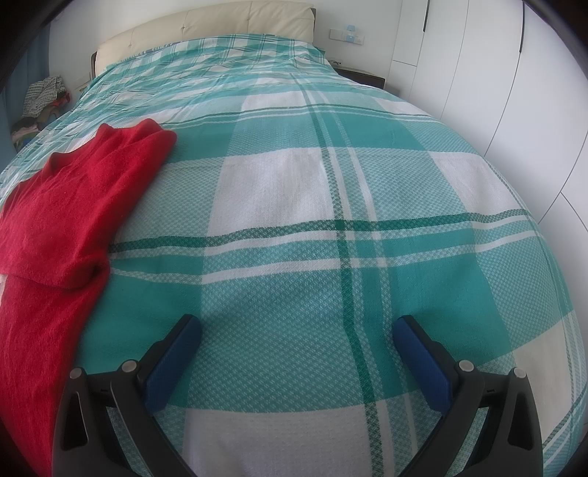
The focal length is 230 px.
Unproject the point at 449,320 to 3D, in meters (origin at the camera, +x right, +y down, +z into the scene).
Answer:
(0.079, 0.035, 0.094)

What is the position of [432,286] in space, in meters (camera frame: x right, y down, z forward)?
(0.072, 0.018, 0.103)

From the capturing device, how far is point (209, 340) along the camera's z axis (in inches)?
3.69

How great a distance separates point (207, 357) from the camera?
0.089 metres

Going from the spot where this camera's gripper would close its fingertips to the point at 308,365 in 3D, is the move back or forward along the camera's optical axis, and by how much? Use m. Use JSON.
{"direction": "back", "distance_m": 0.043}

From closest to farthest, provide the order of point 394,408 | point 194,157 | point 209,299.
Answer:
point 394,408
point 209,299
point 194,157

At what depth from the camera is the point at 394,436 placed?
2.61 inches

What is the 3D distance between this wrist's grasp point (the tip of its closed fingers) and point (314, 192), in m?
0.075

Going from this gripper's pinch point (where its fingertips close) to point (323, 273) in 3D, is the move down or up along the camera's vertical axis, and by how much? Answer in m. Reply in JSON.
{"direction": "up", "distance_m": 0.026}

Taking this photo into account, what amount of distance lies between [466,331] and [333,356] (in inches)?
2.88

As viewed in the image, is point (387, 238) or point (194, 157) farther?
point (194, 157)

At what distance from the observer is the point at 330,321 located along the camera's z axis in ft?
0.317

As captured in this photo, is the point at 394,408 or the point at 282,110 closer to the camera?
the point at 394,408

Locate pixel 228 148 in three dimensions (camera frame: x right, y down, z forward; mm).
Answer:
(-56, -86, 168)

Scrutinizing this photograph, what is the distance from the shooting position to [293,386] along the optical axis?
8.0 centimetres

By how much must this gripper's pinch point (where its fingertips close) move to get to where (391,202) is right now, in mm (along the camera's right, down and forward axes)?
(59, -68, 1)

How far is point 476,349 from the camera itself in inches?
3.20

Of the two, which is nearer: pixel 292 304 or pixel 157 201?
pixel 292 304

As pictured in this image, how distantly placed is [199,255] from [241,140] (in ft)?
0.377

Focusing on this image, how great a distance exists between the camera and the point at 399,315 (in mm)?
99

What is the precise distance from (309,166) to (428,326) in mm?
125

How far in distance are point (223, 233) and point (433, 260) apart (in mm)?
118

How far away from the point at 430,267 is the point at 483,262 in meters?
0.044

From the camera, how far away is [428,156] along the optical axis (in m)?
0.157

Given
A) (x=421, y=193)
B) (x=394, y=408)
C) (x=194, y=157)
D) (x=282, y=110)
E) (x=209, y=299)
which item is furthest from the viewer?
(x=282, y=110)

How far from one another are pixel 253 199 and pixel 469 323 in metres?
0.144

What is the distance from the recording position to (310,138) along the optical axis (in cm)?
17.2
